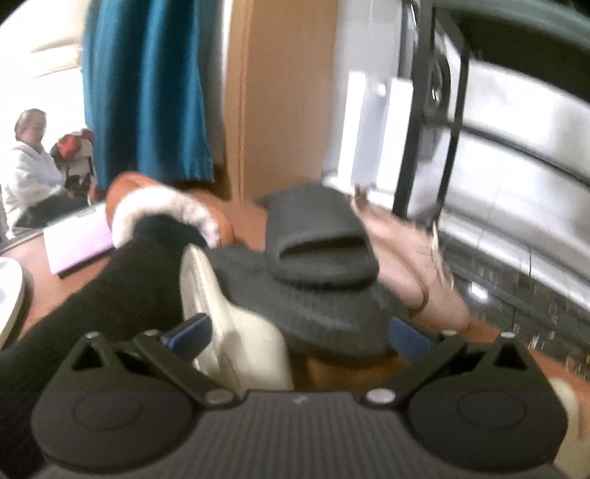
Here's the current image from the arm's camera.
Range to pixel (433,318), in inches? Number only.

12.6

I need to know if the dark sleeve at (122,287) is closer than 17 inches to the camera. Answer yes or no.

yes

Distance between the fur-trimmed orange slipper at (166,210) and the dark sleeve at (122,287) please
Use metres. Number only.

0.176

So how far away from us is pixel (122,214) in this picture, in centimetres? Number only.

32.7

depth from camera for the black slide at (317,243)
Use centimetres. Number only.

27.2

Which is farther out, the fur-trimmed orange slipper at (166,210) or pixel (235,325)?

fur-trimmed orange slipper at (166,210)

